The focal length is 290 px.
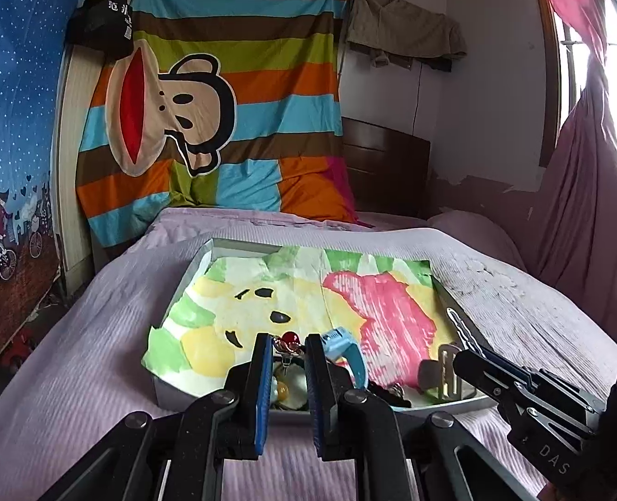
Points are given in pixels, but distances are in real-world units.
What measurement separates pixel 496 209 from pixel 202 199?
136.6 centimetres

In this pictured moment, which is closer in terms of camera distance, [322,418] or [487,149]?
[322,418]

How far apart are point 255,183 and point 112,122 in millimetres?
728

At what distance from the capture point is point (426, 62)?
146.5cm

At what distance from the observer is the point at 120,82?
915mm

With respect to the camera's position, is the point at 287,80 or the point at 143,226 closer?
the point at 143,226

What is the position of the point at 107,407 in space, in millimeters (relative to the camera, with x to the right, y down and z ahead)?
(-137, 106, 136)

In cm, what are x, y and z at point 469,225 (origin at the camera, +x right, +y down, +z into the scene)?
(69.8, -11.8, 109.6)

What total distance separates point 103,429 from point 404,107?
1.92 meters

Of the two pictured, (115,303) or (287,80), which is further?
(287,80)

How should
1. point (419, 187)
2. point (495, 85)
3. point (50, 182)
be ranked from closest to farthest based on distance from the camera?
point (50, 182), point (495, 85), point (419, 187)

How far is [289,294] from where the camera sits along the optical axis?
346 mm

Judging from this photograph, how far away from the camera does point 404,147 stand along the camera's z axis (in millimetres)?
1627

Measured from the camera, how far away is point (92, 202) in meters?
0.96

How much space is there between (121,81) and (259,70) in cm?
70.2

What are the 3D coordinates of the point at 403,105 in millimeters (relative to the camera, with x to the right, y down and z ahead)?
(611, -920, 1563)

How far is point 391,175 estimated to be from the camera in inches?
65.31

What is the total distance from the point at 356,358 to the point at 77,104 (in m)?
1.34

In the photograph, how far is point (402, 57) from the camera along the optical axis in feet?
4.70

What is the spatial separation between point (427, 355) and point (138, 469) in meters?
0.32

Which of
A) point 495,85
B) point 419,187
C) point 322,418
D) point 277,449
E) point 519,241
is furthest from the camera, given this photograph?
point 419,187

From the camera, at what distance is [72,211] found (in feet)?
3.02

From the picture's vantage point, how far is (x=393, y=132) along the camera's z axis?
5.224ft
